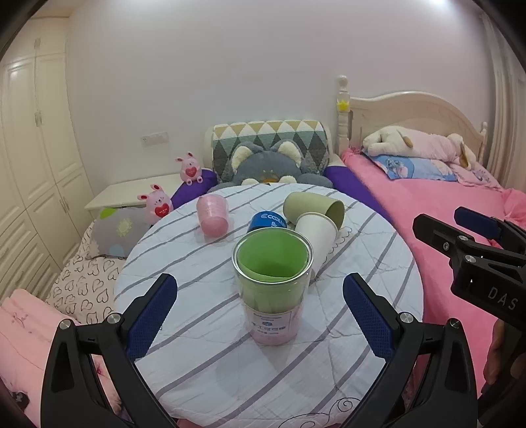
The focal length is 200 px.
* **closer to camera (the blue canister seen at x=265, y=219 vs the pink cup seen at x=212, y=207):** blue canister
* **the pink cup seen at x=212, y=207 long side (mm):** 86
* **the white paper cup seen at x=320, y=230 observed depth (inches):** 11
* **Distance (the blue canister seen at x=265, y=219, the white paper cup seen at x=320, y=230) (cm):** 9
